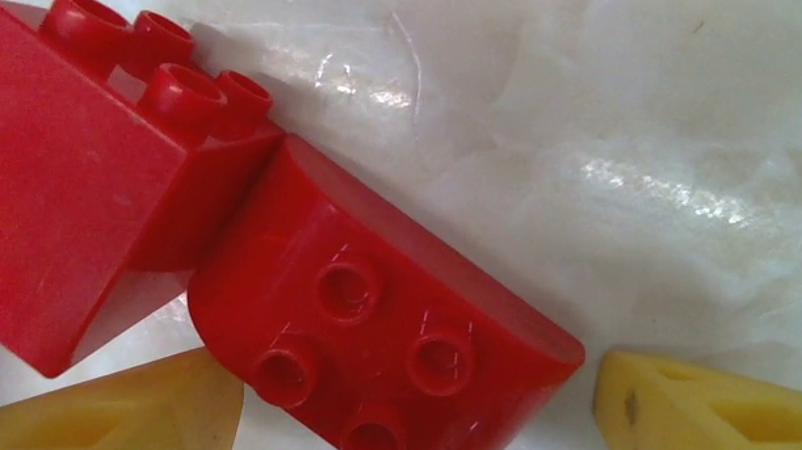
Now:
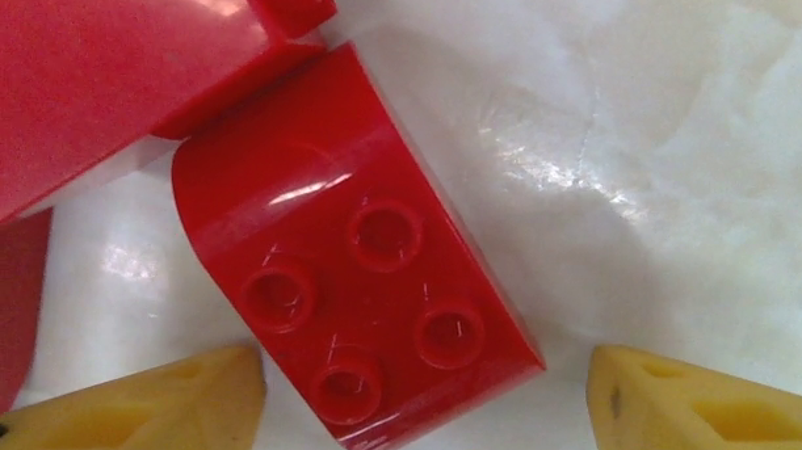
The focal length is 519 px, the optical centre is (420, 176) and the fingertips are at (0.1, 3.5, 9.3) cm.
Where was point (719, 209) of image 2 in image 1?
[573, 157]
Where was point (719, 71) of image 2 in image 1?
[535, 18]
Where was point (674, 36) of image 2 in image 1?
out of view
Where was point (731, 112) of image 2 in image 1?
[559, 55]
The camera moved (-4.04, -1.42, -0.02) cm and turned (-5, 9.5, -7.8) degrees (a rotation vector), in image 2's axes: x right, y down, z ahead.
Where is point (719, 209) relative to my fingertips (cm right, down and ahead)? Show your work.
Match in image 1: (573, 157)
Lens distortion: small
Without the rotation = (573, 157) rotated by (5, -9.5, 7.8) degrees = (488, 128)
Shift in x = 488 - 719 = -231 px
Pixels from centre = 488 - 420 = 68 px
Depth = (focal length × move right - pixels from centre × move ahead) / shift = (519 × (-4.04) - 68 × (-0.02)) / (-231) = (-2096.76 - (-1.36)) / (-231) = -2095.4 / (-231) = 9.1 cm
Right of the camera = (x - centre x) × depth / focal length = (719 - 420) × 9.1 / 519 = 5.2 cm
Down from the camera = (y - centre y) × depth / focal length = (209 - 176) × 9.1 / 519 = 0.6 cm
From the fingertips = (right, down, depth) - fingertips = (5.2, 0.6, 9.1) - (0.1, 3.5, 9.3) = (5.1, -2.9, -0.2) cm
Between the fingers? no
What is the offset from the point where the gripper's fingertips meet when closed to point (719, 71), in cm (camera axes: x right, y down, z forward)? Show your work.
Match in image 1: (535, 18)
Lens distortion: small
Without the rotation = (535, 18) rotated by (5, -9.5, 7.8) degrees = (473, -16)
Shift in x = 473 - 719 = -246 px
Pixels from centre = 473 - 420 = 53 px
Depth = (focal length × move right - pixels from centre × move ahead) / shift = (519 × (-4.04) - 53 × (-0.02)) / (-246) = (-2096.76 - (-1.06)) / (-246) = -2095.7 / (-246) = 8.5 cm
Right of the camera = (x - centre x) × depth / focal length = (719 - 420) × 8.5 / 519 = 4.9 cm
Down from the camera = (y - centre y) × depth / focal length = (71 - 176) × 8.5 / 519 = -1.7 cm
From the fingertips = (right, down, depth) - fingertips = (4.9, -1.7, 8.5) - (0.1, 3.5, 9.3) = (4.8, -5.2, -0.8) cm
Between the fingers? no
